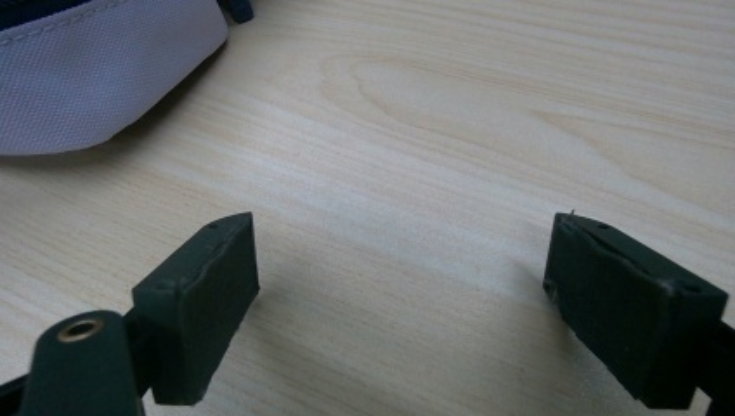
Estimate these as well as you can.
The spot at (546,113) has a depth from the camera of 13.5 cm.
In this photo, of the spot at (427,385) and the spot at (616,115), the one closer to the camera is the spot at (427,385).
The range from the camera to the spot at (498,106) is 13.8 cm.
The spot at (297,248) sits 11.3 cm from the camera.
